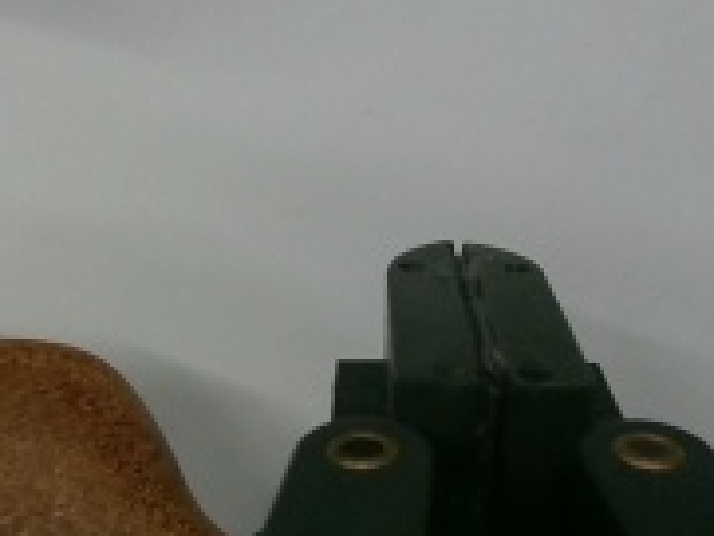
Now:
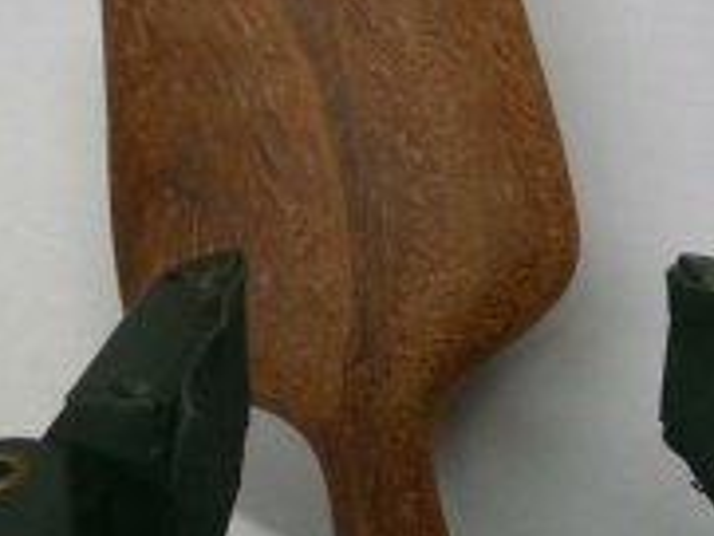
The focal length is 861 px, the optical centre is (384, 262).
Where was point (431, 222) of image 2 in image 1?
out of view
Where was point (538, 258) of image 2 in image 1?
out of view
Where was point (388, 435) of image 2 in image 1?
out of view
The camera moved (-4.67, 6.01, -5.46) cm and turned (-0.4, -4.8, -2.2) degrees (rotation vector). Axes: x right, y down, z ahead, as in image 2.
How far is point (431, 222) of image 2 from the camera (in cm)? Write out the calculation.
Same point in image 1: out of view, so can't triangulate
Depth by eye ≈ 14.0 cm
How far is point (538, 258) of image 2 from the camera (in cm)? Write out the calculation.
Same point in image 1: out of view, so can't triangulate
Depth by eye ≈ 14.0 cm
